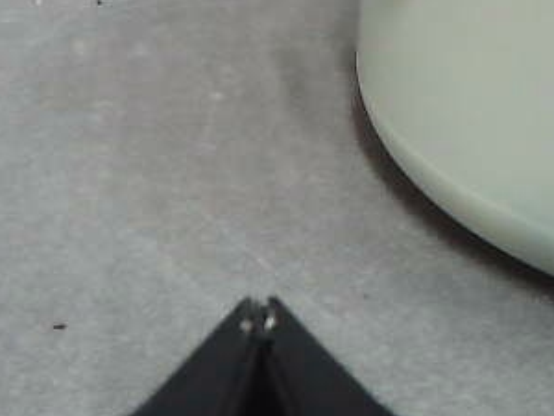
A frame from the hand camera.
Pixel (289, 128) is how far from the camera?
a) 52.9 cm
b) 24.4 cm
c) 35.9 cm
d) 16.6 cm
c
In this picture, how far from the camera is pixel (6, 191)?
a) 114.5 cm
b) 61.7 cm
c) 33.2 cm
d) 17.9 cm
c
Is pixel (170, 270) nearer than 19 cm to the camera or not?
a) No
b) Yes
a
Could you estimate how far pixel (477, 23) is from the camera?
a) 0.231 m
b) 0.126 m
a
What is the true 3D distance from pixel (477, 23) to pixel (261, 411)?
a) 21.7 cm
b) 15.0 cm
b
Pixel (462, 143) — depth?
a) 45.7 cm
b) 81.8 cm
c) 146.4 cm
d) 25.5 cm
d
